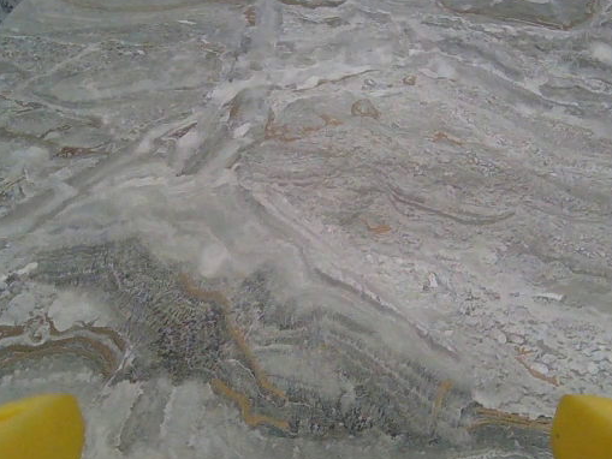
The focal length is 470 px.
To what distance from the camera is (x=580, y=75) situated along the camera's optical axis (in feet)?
0.807

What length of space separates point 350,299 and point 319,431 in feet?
0.156

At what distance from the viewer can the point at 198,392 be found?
5.90 inches

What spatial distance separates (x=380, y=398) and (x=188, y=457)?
61 mm

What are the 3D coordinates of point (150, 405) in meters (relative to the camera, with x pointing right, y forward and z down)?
(-0.049, 0.148, 0.056)

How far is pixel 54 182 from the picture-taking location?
0.213m

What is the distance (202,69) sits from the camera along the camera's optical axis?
26.4 cm

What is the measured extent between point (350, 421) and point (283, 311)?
4.4 cm

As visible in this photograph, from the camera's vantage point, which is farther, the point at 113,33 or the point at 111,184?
the point at 113,33

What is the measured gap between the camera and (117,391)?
15.1 cm

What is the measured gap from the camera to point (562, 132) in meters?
0.219

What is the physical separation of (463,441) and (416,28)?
0.232 m

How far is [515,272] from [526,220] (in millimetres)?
27

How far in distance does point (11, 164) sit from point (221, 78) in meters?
0.112

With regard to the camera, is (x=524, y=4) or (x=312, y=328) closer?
(x=312, y=328)

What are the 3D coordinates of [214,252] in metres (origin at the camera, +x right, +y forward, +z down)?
(-0.036, 0.185, 0.009)

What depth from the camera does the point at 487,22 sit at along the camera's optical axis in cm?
28.2

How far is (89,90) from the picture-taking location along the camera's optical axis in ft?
0.840

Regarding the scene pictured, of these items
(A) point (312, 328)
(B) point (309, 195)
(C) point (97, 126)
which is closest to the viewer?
(A) point (312, 328)

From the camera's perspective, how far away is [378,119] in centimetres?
23.0

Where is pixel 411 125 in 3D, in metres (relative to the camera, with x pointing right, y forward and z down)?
(0.050, 0.226, -0.049)

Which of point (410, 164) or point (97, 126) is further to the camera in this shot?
point (97, 126)

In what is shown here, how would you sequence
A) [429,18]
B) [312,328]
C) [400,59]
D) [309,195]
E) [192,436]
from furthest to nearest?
[429,18] → [400,59] → [309,195] → [312,328] → [192,436]
